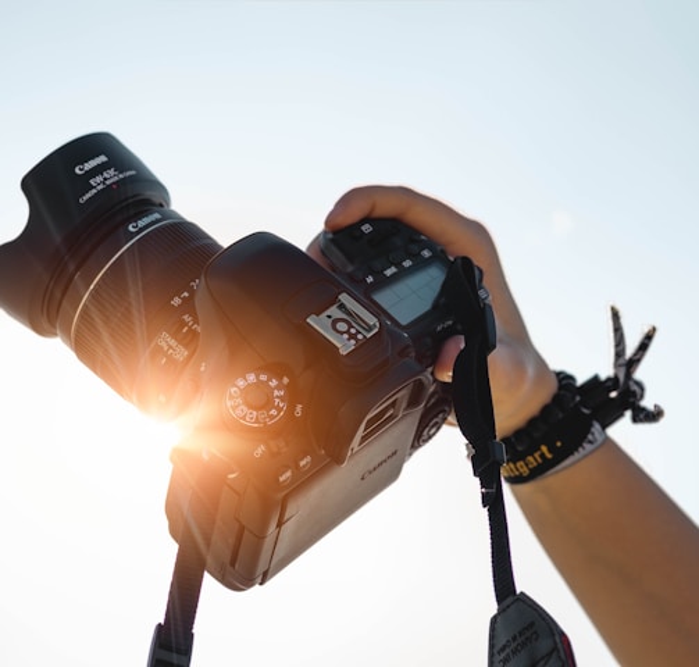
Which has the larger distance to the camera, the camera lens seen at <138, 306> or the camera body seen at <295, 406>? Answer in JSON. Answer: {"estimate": "camera lens"}
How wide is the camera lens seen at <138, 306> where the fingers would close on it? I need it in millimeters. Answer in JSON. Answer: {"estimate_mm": 75}
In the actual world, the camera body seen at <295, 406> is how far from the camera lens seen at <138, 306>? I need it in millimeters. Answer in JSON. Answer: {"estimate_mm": 111}
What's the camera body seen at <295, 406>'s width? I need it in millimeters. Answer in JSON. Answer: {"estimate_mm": 114}
